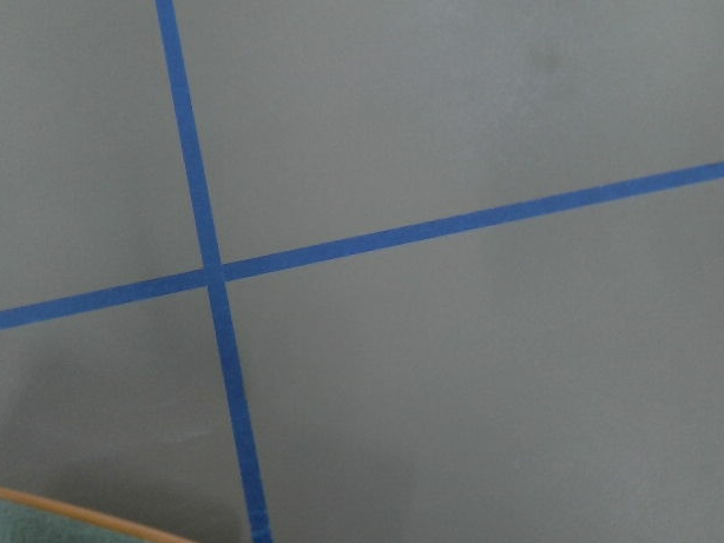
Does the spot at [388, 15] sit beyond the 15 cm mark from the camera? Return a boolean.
true
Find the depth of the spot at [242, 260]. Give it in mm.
307 mm
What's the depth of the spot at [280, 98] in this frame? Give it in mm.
323 mm
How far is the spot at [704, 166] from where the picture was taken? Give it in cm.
33 cm
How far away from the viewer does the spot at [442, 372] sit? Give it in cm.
30 cm
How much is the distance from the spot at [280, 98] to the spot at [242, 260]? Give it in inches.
4 in
